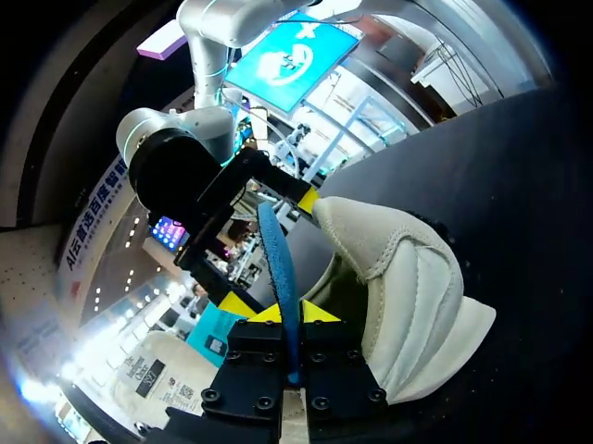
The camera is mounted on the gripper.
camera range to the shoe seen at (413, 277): 2.5 in.
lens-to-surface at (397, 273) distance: 2.6 in.
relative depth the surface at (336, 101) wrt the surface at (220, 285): 114.2 in.
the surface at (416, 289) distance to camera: 2.5 in.
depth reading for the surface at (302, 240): 24.5 in.
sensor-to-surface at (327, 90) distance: 112.5 in.
